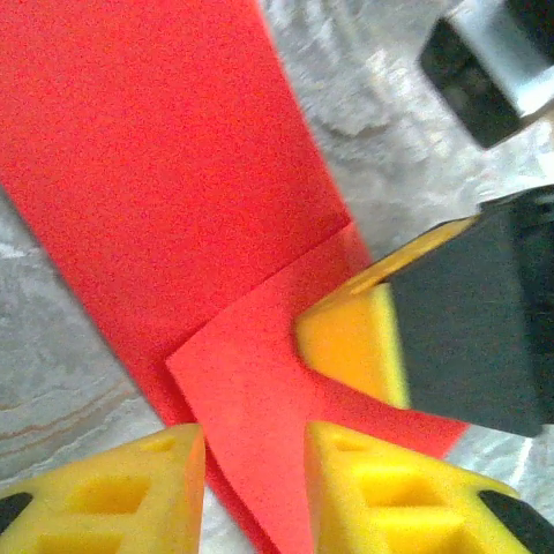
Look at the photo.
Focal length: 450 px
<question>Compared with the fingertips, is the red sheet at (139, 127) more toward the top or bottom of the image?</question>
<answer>top</answer>
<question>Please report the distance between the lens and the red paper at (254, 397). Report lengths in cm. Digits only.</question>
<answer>14.3</answer>
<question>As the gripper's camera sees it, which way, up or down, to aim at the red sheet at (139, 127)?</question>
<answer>up</answer>
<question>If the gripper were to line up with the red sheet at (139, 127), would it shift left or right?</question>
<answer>left</answer>
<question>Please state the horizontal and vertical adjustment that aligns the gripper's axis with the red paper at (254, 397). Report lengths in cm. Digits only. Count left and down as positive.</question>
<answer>(-0.1, 2.4)</answer>
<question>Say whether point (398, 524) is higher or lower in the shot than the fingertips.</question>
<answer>lower</answer>
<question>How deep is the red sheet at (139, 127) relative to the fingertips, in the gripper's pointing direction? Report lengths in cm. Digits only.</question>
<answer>6.4</answer>
